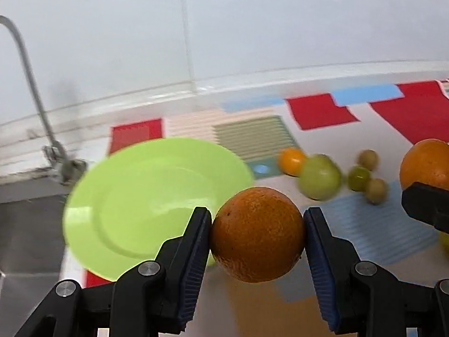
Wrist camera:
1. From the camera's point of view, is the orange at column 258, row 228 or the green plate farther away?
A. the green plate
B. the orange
A.
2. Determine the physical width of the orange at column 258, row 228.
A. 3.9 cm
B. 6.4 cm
A.
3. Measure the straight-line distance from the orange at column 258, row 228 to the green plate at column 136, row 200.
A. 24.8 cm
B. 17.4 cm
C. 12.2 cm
A.
